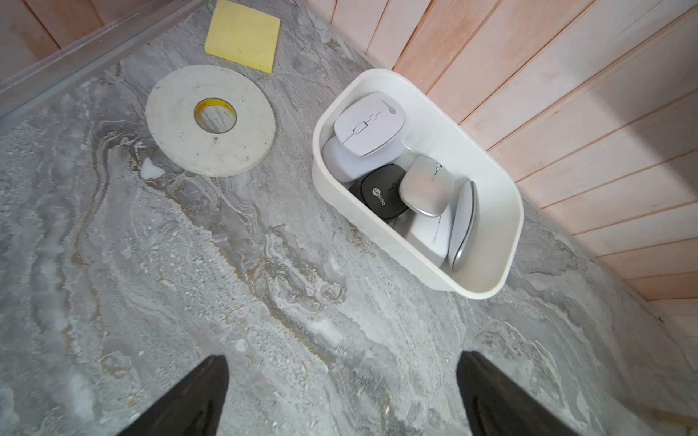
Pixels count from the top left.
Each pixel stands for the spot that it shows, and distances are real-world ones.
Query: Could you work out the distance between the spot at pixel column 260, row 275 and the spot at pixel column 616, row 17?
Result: A string stretched from the spot at pixel column 260, row 275 to the spot at pixel column 616, row 17 would measure 42.3 cm.
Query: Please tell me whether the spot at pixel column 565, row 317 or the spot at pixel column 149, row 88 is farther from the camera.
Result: Of the two, the spot at pixel column 565, row 317 and the spot at pixel column 149, row 88, the farther is the spot at pixel column 565, row 317.
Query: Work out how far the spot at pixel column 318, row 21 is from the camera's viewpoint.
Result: Along the camera's viewing axis, the spot at pixel column 318, row 21 is 35.6 cm out.
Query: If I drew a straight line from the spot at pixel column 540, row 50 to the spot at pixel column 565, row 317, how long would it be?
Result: The spot at pixel column 540, row 50 and the spot at pixel column 565, row 317 sit about 33.7 cm from each other.
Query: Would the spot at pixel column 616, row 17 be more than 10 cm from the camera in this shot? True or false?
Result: True.
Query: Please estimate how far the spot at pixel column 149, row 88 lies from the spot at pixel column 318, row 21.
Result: Taking depth into account, the spot at pixel column 149, row 88 and the spot at pixel column 318, row 21 are 24.1 cm apart.
